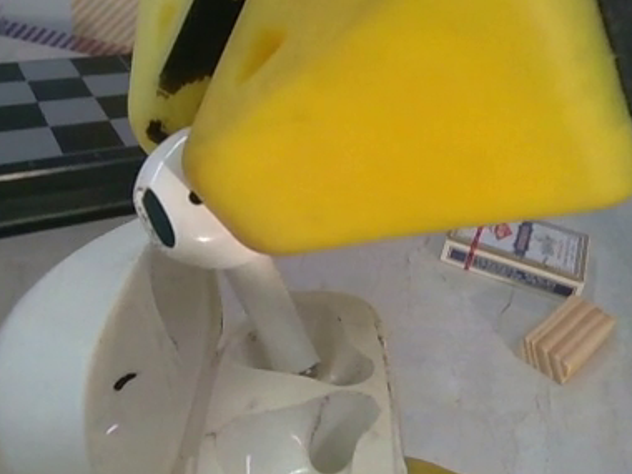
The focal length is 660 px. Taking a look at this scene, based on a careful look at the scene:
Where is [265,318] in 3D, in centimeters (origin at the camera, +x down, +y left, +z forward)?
(0.9, 0.6, 7.3)

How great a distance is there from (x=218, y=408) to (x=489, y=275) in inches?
14.77

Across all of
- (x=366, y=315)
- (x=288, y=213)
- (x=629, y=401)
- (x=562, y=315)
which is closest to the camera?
(x=288, y=213)

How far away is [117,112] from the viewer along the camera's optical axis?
1.507ft

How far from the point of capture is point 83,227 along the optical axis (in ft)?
1.350

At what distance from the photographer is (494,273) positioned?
420mm

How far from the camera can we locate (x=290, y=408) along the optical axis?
6.6 cm

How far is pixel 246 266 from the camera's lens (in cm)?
6.9

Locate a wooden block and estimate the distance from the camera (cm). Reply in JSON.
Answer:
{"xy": [566, 338], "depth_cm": 36.0}

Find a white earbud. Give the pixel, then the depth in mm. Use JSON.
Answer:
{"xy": [188, 227], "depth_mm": 63}

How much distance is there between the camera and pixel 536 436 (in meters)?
0.318

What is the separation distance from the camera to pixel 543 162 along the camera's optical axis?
0.174 ft

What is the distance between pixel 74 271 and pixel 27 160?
1.203 ft

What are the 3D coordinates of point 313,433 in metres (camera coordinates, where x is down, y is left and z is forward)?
(0.020, 0.000, 0.066)

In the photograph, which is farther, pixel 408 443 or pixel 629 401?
pixel 629 401

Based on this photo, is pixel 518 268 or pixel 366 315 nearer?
pixel 366 315

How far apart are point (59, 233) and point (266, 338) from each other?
0.363m

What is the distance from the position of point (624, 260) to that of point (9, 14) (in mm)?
691

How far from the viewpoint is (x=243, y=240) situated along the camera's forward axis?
0.065m
